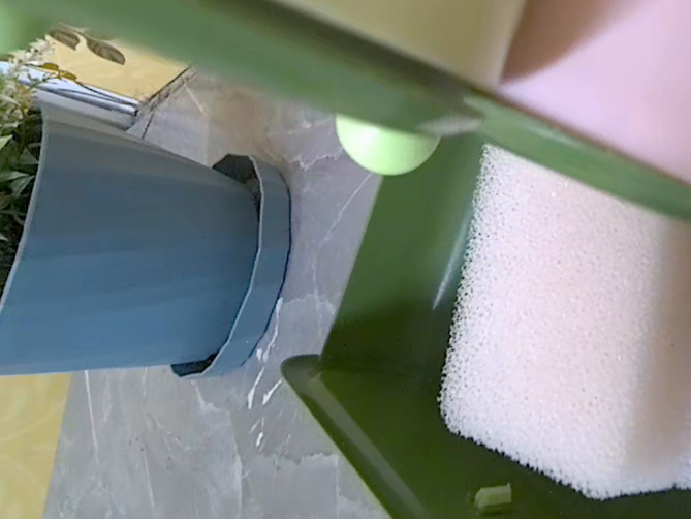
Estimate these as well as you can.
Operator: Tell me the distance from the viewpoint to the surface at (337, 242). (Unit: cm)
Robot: I'd estimate 40.2 cm.
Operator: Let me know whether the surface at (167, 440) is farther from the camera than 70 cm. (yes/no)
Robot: No
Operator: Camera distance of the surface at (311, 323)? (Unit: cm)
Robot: Looks like 40.8 cm.
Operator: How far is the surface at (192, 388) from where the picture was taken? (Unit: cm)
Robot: Roughly 51.9 cm from the viewpoint.
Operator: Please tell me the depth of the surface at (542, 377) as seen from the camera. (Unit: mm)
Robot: Roughly 164 mm.
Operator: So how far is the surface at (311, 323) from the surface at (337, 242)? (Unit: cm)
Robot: About 4.3 cm, straight-line.
